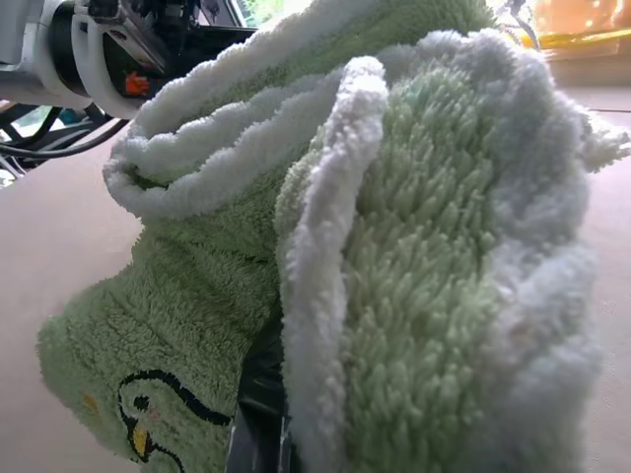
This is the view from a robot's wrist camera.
the point at <109, 168> vs the point at <50, 293> closest:
The point at <109, 168>.
depth of the point at <229, 294>:
9.0 cm.
the point at <154, 389> distance to camera:
8.6 cm.
the point at <231, 349> depth (from camera):
8.6 cm.
